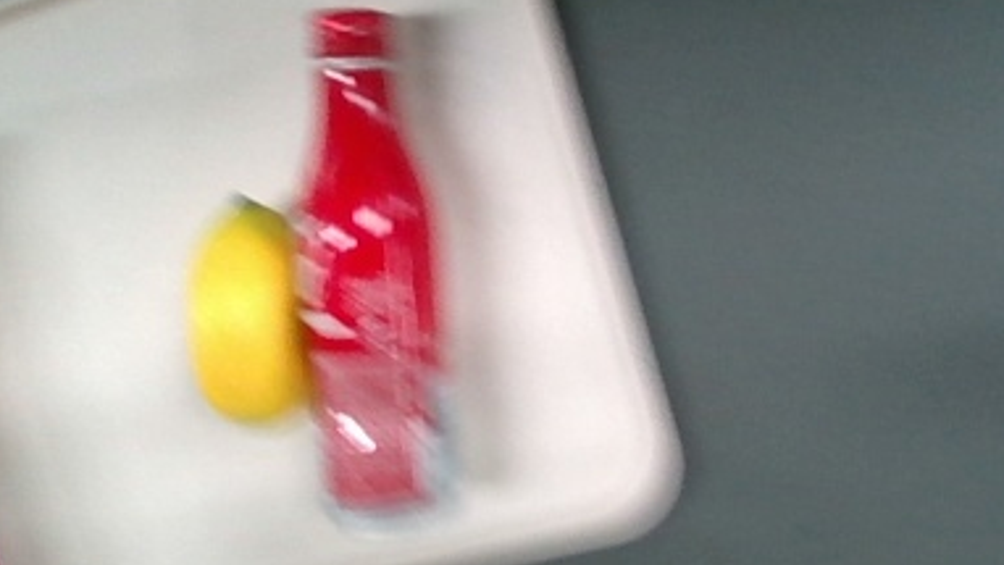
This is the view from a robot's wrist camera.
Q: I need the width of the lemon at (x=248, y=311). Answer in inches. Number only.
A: 1.5
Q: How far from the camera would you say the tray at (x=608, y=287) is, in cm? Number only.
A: 39.5
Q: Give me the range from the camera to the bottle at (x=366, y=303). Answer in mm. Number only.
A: 359
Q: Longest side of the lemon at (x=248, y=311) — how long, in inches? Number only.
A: 3.2
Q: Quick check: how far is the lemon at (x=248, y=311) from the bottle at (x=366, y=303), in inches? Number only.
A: 1.7
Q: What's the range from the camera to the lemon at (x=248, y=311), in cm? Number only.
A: 36.2
